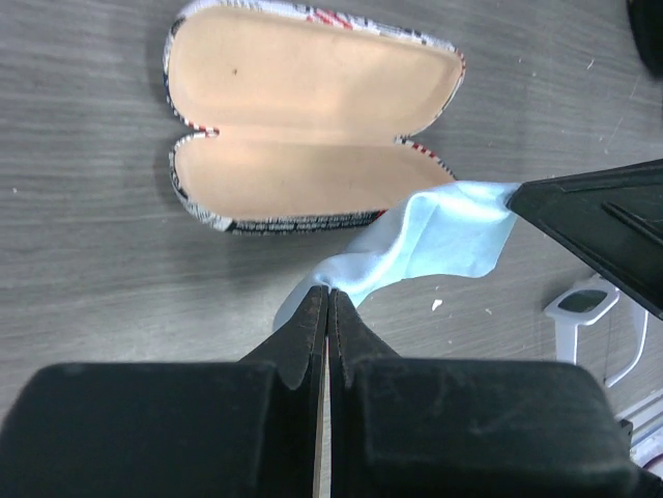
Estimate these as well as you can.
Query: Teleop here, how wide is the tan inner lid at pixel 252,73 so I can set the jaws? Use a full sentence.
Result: Edge to edge, the tan inner lid at pixel 252,73 spans 5.9 cm.
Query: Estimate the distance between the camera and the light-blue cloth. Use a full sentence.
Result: The distance from the camera to the light-blue cloth comes out to 18.6 cm.
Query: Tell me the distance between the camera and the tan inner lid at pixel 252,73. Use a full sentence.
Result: From where the picture was taken, the tan inner lid at pixel 252,73 is about 18.0 cm away.
